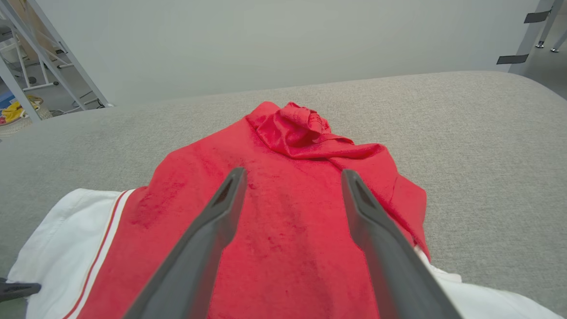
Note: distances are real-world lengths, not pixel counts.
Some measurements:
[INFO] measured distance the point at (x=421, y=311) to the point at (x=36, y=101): 1739 mm.
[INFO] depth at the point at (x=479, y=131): 275 mm.
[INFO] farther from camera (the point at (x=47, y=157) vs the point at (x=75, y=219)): The point at (x=47, y=157).
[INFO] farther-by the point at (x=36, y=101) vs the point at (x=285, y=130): 913 mm.
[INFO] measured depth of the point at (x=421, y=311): 55 mm.
